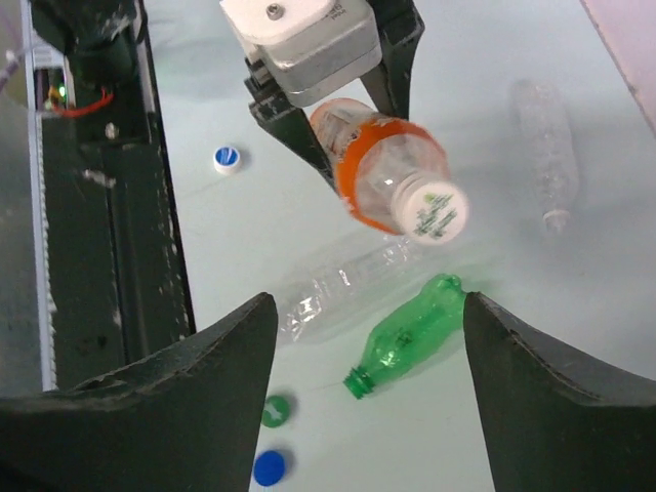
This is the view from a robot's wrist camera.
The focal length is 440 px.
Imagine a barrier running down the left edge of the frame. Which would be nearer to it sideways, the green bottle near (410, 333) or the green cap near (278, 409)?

the green cap

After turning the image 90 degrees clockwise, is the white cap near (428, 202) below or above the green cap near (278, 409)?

below

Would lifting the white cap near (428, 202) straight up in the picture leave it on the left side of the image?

no

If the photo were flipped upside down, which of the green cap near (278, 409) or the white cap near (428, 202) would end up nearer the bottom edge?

the white cap

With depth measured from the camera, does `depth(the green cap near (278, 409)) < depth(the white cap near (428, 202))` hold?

no

